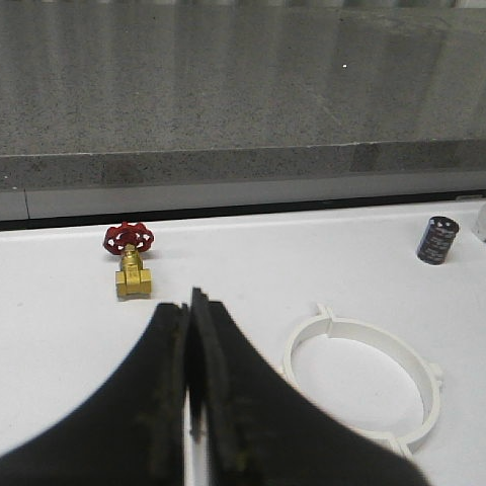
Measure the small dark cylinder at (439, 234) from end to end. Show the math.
Real size: about 5.2 cm
Edges: (426, 262), (447, 218)
Size in the image = sqrt((447 - 426)^2 + (262 - 218)^2) = 49 px
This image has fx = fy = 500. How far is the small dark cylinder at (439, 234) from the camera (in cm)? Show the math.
Distance = focal length * real size / size in the image = 500 * 5.2 / 49 = 53.1 cm
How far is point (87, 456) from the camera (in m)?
0.061
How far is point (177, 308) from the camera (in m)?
0.119
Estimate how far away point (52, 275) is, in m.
0.502
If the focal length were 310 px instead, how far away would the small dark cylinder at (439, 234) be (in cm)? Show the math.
Distance = focal length * real size / size in the image = 310 * 5.2 / 49 = 32.9 cm
